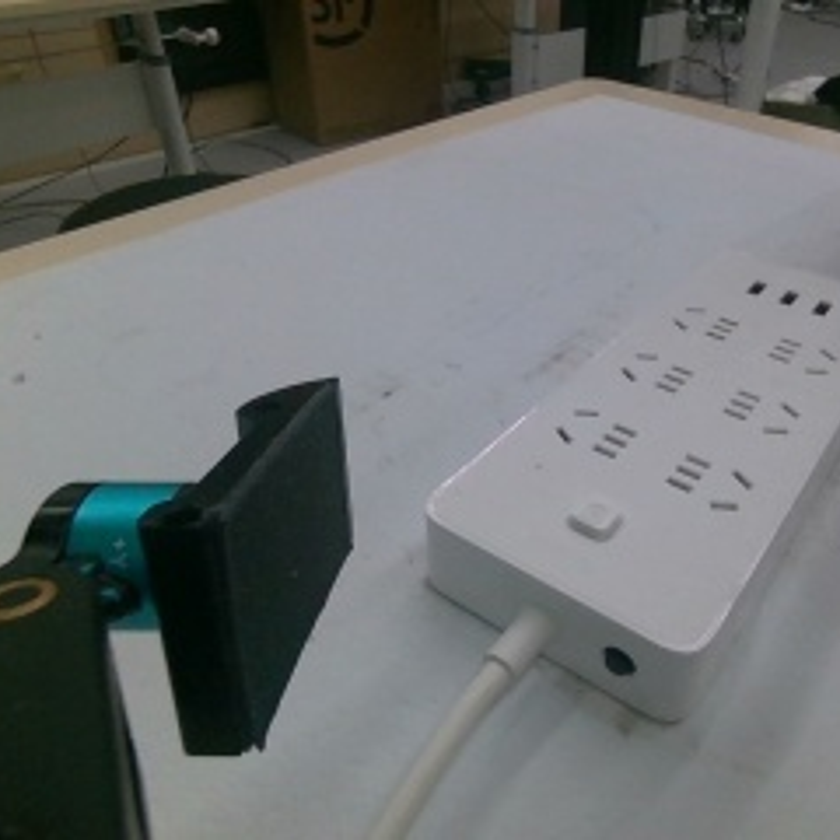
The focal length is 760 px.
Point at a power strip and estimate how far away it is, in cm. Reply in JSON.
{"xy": [614, 519], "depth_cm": 20.7}
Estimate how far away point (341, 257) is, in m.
0.400
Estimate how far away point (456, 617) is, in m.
0.220
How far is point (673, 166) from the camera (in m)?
0.525
